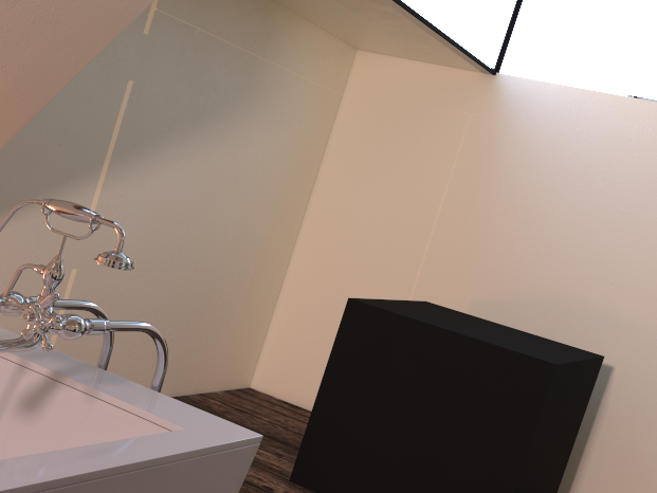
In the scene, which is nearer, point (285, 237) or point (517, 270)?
point (517, 270)

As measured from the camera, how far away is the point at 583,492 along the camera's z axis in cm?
428

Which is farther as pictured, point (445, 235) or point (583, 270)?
point (445, 235)

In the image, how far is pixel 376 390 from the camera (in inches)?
141

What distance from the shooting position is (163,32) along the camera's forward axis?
3.76 meters

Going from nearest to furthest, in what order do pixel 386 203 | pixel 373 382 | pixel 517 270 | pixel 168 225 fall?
1. pixel 373 382
2. pixel 168 225
3. pixel 517 270
4. pixel 386 203

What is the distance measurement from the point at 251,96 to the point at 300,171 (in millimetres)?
666

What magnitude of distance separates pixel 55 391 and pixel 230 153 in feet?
8.25

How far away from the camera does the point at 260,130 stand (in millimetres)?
4502

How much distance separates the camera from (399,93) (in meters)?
4.89

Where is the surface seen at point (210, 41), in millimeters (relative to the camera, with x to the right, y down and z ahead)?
(-498, -864, 4011)

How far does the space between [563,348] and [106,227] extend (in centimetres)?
193

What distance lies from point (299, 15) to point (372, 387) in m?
1.89

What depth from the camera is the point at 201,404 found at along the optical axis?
4564 mm

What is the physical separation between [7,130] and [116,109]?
970 mm

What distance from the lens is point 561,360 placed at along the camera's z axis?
3.42 meters

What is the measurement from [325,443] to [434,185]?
1.62m

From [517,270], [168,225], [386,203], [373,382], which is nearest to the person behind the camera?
[373,382]

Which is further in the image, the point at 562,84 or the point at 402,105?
the point at 402,105

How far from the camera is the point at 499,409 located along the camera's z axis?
3.35 m

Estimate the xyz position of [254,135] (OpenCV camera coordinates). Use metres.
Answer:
(-0.35, -0.52, 4.47)

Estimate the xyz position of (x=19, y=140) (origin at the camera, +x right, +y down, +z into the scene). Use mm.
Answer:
(-1065, -366, 3312)

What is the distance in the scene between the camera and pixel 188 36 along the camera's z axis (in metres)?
3.89
